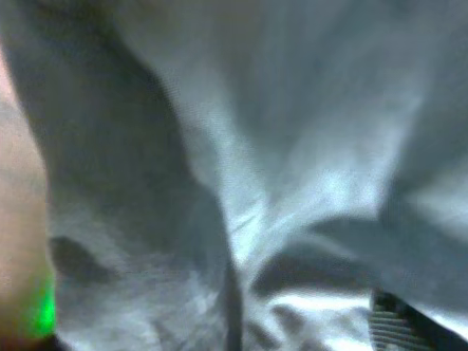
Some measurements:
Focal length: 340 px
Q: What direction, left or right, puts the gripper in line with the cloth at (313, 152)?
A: right
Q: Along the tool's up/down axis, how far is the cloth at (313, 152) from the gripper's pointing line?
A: up: 3.5 cm
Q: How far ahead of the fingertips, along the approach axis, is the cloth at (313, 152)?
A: 3.4 cm
